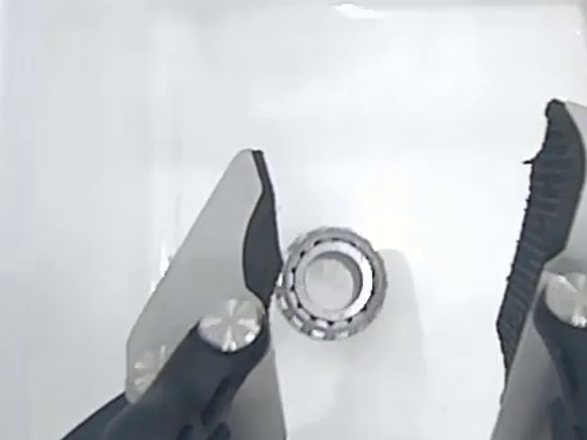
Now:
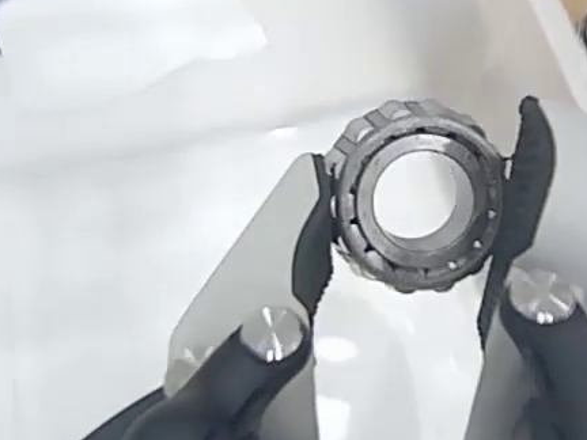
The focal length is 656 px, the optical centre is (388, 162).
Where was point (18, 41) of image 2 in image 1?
out of view
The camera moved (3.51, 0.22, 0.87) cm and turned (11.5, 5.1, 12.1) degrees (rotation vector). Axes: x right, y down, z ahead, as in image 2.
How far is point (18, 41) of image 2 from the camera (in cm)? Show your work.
Same point in image 1: out of view, so can't triangulate
Depth ≈ 18.0 cm
